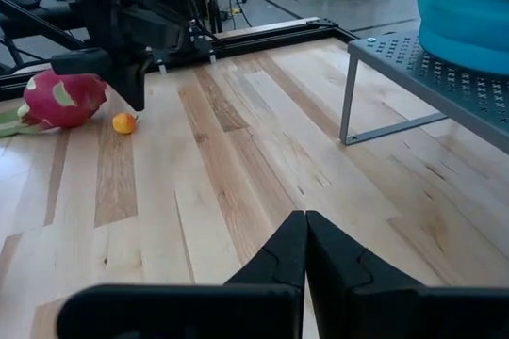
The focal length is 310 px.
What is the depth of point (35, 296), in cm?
27.1
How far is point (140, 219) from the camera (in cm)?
33.6
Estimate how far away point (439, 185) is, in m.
0.357
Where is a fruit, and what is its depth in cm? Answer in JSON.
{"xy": [123, 122], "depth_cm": 45.5}
